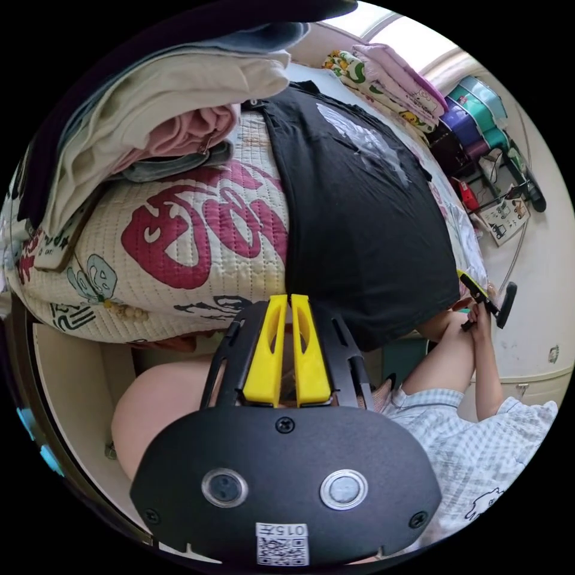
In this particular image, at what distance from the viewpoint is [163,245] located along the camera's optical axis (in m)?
0.142

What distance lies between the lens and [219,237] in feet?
0.547

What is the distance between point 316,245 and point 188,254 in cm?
14.8

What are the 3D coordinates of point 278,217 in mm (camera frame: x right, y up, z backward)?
(-13, 93, -194)

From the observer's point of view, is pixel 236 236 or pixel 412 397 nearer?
pixel 236 236

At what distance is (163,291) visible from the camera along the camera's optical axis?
15.5 cm

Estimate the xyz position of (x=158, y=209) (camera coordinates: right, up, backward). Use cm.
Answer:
(-14.8, 9.5, -14.0)

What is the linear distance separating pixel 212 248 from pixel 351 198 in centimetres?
21.6

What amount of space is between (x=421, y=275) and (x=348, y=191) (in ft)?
0.692

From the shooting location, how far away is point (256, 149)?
22.5 cm

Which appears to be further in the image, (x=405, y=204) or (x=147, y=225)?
(x=405, y=204)

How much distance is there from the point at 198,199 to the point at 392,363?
43.29 inches

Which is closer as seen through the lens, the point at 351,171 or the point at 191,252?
the point at 191,252

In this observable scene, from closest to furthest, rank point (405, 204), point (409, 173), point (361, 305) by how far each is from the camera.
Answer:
1. point (361, 305)
2. point (405, 204)
3. point (409, 173)

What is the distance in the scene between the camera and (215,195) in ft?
0.560

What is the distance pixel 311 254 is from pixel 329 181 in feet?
0.445

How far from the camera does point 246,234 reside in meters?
0.176

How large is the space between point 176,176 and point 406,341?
3.509ft

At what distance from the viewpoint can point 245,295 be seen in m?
0.198

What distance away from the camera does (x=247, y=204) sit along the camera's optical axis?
18.1cm

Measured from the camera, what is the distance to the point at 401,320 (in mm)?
227

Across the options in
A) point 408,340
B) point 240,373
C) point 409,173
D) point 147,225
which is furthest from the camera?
point 408,340

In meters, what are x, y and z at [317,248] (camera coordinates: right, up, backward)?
(0.034, 0.055, -0.202)
